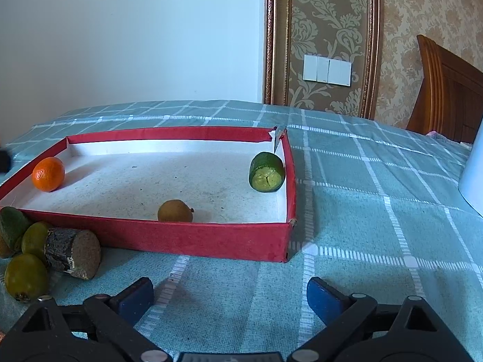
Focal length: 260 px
- With respect to the tray at pixel column 121, row 174, is the cut green fruit at pixel column 266, row 177 on the right or the left as seen in the photo? Format: JSON
- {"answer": "right"}
- Would a person carrying the small brown fruit at pixel column 172, row 210 over to the cut green fruit at pixel column 266, row 177 have to move it toward the right or the left side of the photo? Format: JSON
- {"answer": "right"}
- quick depth q: does the tray at pixel column 121, row 174 need to go farther from the cam or closer to the cam to get to the small brown fruit at pixel column 172, row 210? Format: JSON
- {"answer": "closer"}
- Robot gripper fingers open to 0.77 inches: is the cut green fruit at pixel column 266, row 177 narrow enough to fit between them? Format: JSON
- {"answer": false}
